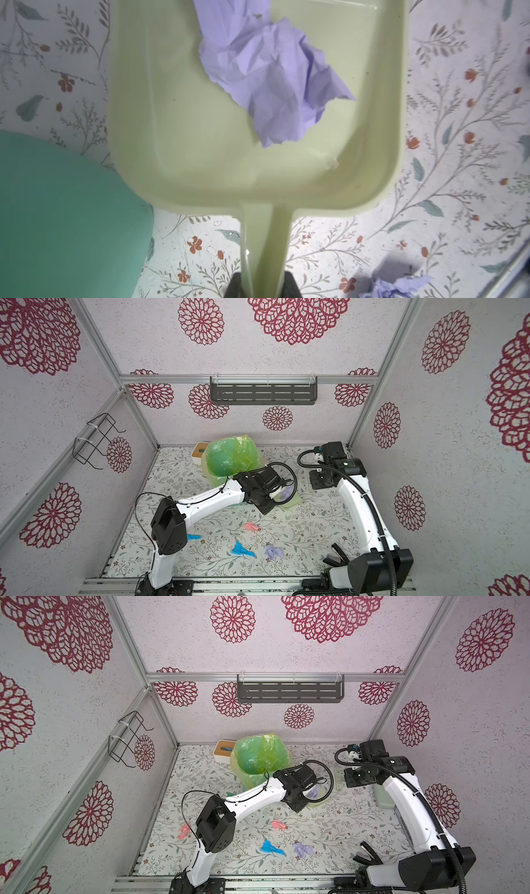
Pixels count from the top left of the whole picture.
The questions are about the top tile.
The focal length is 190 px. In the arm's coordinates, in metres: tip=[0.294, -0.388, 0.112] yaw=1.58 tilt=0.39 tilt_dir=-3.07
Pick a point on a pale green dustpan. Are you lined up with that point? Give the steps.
Pale green dustpan: pixel (210, 155)
Spot straight below the gripper: (260, 284)
Gap right in the picture ≈ -0.024 m
Gap up in the picture ≈ 0.058 m
Picture right, in the arm's axes = (cos(yaw), sin(yaw)) = (cos(1.58), sin(1.58)) = (-0.009, 1.000)
Picture up, in the arm's axes = (-sin(yaw), cos(yaw)) = (-1.000, -0.009)
Move = gap right × picture right + gap up × picture up = -0.024 × (-0.009, 1.000) + 0.058 × (-1.000, -0.009) = (-0.058, -0.025) m
New position = tip + move = (0.294, -0.388) + (-0.058, -0.025) = (0.236, -0.413) m
Distance to move = √((-0.058)² + (-0.025)²) = 0.063 m
Lined up (within 0.02 m)? 0.063 ≥ 0.02, so no
